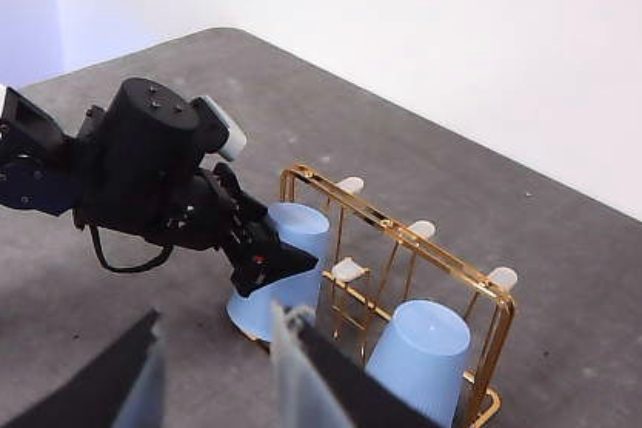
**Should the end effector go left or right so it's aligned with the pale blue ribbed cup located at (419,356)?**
Right, judging by the image.

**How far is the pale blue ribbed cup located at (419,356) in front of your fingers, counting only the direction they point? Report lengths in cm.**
30.6 centimeters in the pointing direction.

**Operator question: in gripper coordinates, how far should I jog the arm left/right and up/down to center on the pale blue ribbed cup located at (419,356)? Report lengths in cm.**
It's 13.1 centimeters right and 21.1 centimeters down in the gripper's frame.

